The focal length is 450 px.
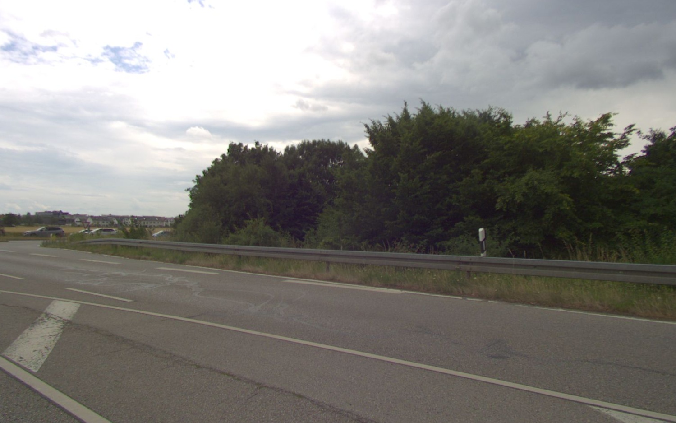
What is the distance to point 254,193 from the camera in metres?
24.9

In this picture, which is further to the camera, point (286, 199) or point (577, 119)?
point (286, 199)

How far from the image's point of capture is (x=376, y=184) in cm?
1779

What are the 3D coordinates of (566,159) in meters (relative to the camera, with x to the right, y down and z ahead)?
(8.07, -1.81, 16.92)

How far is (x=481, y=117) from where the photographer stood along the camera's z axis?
23.4 metres

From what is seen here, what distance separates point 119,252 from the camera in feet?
70.9

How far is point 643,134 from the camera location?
20.8 meters

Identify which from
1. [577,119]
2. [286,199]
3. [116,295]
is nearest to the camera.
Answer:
[116,295]

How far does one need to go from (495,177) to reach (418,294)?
9983 millimetres

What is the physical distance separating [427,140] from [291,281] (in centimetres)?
994

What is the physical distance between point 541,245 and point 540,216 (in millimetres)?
1702

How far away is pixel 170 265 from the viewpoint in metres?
16.1

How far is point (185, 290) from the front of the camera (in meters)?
9.65

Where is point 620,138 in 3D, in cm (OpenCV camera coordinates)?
(1011, -254, 1728)

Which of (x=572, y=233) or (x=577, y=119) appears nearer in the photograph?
(x=572, y=233)

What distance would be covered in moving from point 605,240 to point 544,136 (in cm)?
422

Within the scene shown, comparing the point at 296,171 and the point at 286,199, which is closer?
the point at 286,199

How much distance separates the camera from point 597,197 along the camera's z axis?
16.5 metres

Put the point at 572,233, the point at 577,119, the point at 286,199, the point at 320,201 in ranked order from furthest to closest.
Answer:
1. the point at 320,201
2. the point at 286,199
3. the point at 577,119
4. the point at 572,233

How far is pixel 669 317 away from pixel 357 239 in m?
11.7

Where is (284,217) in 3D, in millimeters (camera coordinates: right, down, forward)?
(-3563, 385, 29309)

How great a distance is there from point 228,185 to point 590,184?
59.0 feet

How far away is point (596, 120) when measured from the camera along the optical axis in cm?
1817
